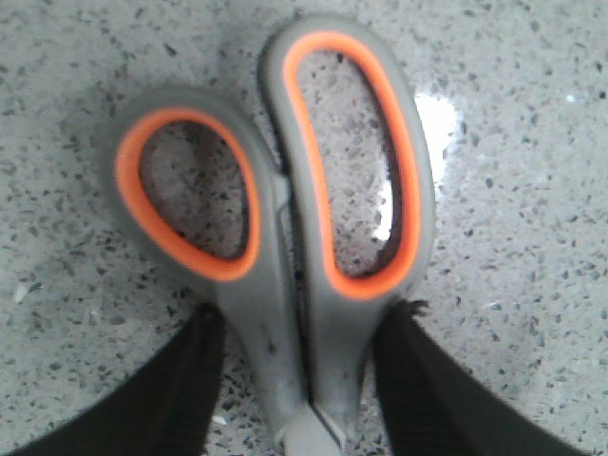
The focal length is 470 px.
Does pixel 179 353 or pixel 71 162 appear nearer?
pixel 179 353

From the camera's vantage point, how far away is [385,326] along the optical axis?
0.108 m

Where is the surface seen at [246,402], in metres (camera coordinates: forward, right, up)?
(0.130, -0.016, -0.053)

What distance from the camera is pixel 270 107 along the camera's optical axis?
4.46 inches

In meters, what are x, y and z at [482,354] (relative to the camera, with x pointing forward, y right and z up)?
(0.129, 0.049, -0.040)

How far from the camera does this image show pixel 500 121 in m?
0.121

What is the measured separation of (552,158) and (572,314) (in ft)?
0.142

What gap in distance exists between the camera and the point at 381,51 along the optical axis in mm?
113

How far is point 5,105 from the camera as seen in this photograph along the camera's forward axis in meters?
0.117

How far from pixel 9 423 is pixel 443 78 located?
0.486 feet

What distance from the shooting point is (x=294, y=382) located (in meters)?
0.110

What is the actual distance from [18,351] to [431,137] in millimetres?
123

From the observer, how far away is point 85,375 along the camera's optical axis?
0.128 meters

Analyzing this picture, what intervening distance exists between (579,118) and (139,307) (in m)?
0.125

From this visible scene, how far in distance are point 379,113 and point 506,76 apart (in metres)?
0.033

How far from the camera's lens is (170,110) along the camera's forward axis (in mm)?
112

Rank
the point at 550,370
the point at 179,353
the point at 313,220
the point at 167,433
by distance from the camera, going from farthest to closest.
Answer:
1. the point at 550,370
2. the point at 313,220
3. the point at 179,353
4. the point at 167,433

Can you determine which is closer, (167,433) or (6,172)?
(167,433)

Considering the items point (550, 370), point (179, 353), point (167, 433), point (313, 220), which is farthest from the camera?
point (550, 370)

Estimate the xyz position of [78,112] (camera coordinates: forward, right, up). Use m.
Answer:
(0.118, -0.057, 0.024)

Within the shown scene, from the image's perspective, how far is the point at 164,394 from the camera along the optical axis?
0.246 feet

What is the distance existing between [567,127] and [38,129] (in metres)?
0.134
